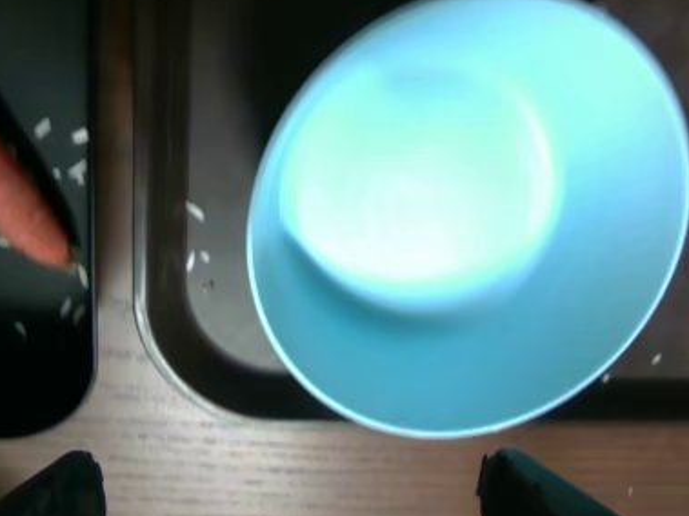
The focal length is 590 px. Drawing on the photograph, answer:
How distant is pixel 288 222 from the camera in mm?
190

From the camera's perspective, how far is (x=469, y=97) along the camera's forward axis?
190 millimetres

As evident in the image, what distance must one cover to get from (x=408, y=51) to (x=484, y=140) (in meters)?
0.039

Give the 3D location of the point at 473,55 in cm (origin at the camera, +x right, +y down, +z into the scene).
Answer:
(3.7, -5.9, 17.8)

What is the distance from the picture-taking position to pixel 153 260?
183 millimetres

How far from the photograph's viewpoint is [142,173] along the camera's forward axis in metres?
0.176

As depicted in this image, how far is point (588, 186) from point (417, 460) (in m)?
0.124

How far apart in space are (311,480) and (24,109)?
0.169 meters

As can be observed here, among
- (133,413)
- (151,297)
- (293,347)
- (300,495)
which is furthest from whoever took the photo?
(300,495)

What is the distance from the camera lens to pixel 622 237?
183 mm

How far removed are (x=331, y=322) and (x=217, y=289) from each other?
4.0 cm

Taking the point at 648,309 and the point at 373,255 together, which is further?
the point at 373,255

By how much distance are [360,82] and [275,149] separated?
0.190ft

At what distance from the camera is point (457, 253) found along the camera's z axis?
20.8cm

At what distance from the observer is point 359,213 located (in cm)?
19.7

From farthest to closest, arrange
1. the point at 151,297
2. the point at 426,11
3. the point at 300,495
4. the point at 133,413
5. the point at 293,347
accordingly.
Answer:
the point at 300,495, the point at 133,413, the point at 151,297, the point at 293,347, the point at 426,11

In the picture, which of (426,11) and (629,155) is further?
(629,155)

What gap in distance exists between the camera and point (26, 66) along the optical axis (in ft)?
0.533

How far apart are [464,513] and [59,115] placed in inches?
8.67

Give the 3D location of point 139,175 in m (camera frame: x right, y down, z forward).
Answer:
(-0.063, -0.025, 0.176)

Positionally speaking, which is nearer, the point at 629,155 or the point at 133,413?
the point at 629,155

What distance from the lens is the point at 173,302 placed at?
0.626 feet

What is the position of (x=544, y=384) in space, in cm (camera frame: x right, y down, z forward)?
(5.9, 3.8, 18.3)
